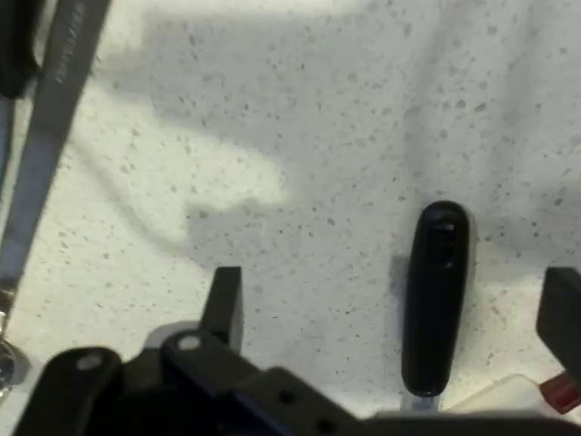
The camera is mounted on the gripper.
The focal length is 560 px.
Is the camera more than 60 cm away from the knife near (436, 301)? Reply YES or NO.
NO
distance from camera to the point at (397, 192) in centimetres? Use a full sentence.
Along the camera's viewing axis, the point at (397, 192) is 26.4 cm out.
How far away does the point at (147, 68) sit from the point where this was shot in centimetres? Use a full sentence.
The z-distance from the camera to the point at (147, 68) is 25.4 cm.
